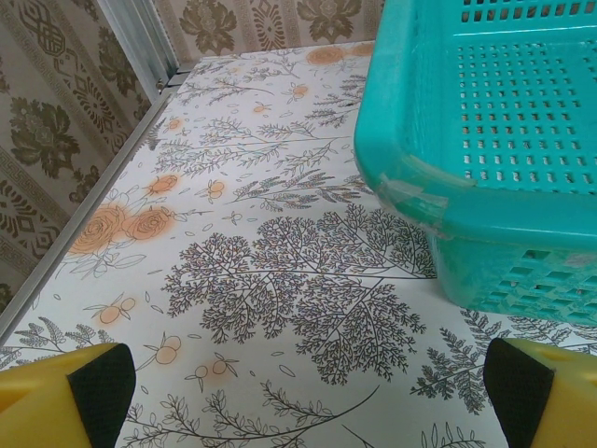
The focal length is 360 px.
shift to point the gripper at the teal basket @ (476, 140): right by 11.5cm and up by 1.7cm
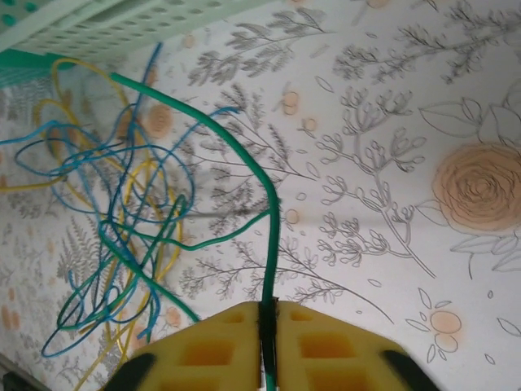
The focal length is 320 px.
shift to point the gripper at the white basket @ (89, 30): left by 11.8cm and up by 8.3cm
